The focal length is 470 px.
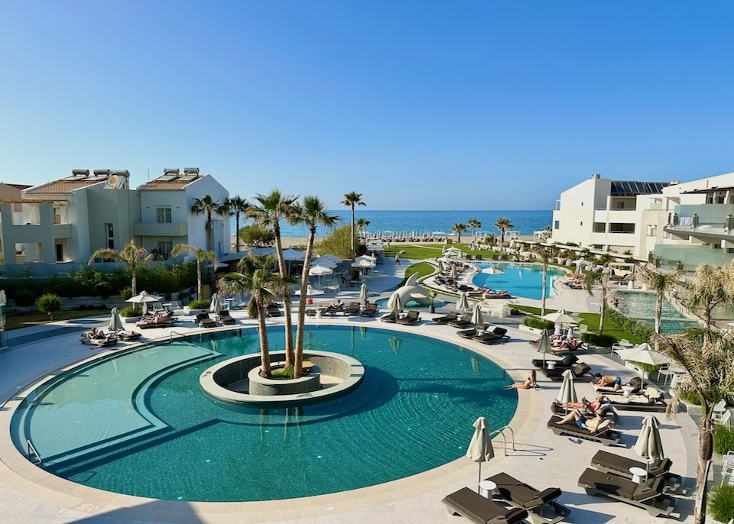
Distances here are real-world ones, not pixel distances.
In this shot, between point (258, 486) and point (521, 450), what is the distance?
21.2 feet

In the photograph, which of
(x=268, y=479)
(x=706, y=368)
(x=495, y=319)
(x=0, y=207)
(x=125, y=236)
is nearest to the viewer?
(x=706, y=368)

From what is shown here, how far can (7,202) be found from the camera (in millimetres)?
32406

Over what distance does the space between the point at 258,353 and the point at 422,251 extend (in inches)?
1927

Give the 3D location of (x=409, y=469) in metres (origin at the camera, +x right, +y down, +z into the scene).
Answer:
(1.02, 4.97, 11.27)

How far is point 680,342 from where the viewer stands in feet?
26.5

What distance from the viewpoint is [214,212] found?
136ft

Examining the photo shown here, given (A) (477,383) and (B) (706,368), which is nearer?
(B) (706,368)

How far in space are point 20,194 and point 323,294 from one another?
88.9 feet

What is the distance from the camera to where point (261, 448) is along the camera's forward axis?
40.9ft

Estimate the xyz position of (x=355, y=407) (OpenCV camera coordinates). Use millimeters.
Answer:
(-377, 4633, 14977)

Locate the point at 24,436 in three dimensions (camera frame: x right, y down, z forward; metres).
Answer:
(-9.45, 4.83, 13.01)

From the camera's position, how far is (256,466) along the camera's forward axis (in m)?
11.5

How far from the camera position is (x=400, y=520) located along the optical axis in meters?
9.03

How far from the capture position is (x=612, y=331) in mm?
23641

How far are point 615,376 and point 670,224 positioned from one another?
2076 cm

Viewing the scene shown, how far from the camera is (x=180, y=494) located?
33.6 ft

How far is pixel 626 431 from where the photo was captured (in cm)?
1296

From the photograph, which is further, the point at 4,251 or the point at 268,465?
the point at 4,251

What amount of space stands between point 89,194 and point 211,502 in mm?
33815

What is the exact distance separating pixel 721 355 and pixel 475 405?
323 inches

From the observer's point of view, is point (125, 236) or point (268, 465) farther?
point (125, 236)

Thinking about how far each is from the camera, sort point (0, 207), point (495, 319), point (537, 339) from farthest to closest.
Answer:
point (0, 207), point (495, 319), point (537, 339)
